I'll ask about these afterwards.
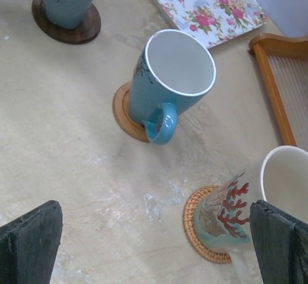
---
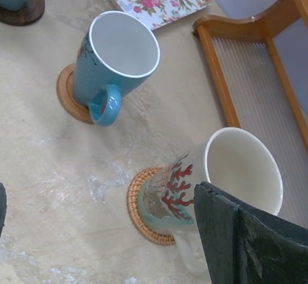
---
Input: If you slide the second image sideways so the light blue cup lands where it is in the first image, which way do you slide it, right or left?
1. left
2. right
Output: 2. right
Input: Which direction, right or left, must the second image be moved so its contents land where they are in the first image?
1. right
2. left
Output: 1. right
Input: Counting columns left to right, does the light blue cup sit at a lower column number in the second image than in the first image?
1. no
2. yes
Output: 2. yes
